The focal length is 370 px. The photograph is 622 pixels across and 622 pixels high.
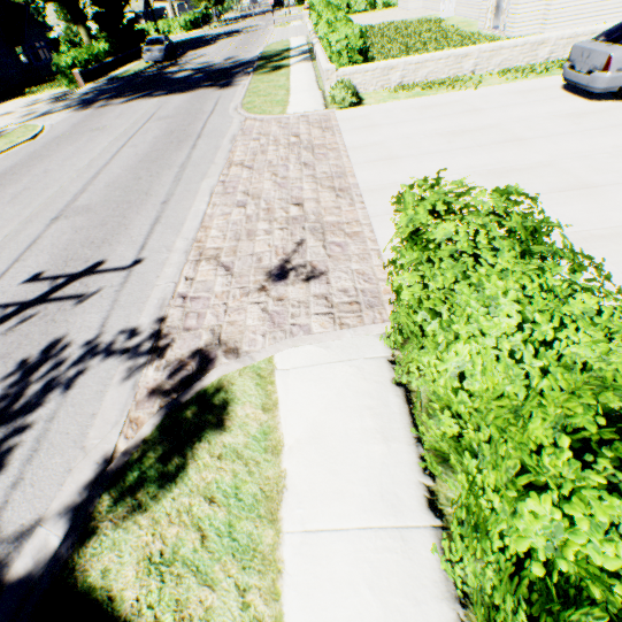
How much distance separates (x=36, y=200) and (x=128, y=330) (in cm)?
716

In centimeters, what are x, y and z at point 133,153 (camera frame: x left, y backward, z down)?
(564, -1135, -502)

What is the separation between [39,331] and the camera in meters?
5.34

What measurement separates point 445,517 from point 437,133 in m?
8.98

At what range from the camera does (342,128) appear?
10542 millimetres

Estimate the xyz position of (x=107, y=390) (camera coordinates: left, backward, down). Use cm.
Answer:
(246, -437, 95)

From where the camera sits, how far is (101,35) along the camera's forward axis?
116ft

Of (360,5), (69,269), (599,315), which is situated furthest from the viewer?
(360,5)

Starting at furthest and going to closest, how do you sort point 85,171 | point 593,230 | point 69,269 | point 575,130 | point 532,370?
point 85,171 → point 575,130 → point 69,269 → point 593,230 → point 532,370

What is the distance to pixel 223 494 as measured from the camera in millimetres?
3244

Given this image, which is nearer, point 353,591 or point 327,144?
point 353,591

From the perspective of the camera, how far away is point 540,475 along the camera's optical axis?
4.91ft

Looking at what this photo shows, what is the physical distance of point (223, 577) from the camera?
2799 millimetres

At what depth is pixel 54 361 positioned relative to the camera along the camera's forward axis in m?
4.83

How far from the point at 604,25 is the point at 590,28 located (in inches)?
16.9

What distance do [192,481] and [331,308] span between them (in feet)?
8.59

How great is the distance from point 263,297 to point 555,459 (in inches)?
163

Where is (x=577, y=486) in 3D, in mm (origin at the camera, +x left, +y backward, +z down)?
(-1024, -1478, 675)

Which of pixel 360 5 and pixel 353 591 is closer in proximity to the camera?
pixel 353 591

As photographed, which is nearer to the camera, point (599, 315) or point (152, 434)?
point (599, 315)

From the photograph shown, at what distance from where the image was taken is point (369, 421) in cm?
361

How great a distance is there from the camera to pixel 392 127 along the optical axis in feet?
33.0

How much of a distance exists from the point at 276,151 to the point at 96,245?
5.13m
